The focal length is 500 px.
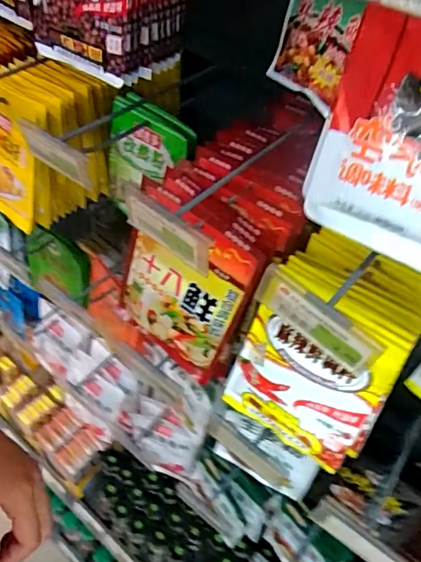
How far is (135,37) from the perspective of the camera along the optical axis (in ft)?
1.418

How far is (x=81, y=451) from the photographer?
106.9 cm

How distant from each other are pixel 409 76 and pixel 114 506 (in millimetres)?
977

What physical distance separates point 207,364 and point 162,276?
0.117 metres

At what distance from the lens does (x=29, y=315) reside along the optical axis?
3.494ft

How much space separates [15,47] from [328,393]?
0.639m

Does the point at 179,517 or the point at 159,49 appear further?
the point at 179,517

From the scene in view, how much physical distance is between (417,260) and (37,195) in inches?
20.46

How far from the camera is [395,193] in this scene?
0.332 m

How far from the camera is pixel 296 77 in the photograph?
0.519 metres

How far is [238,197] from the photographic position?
520 mm

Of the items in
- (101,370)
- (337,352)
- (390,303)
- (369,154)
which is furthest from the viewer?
(101,370)

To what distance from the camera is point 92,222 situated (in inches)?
42.32

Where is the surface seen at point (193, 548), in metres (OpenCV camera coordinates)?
(-0.035, 0.512, 0.995)

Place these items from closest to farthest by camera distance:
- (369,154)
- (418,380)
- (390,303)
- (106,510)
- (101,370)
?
(369,154) → (390,303) → (418,380) → (101,370) → (106,510)

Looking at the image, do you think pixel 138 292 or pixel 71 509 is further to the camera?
pixel 71 509

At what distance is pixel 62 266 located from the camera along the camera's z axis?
0.826 m

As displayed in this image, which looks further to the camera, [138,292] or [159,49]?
[138,292]

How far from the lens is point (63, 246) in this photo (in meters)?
0.796

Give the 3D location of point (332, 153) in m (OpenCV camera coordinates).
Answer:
(0.085, -0.090, 0.349)

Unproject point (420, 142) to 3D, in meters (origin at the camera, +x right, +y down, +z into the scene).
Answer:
(0.130, -0.086, 0.313)

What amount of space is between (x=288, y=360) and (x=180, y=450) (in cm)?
52.8

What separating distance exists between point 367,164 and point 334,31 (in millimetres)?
207
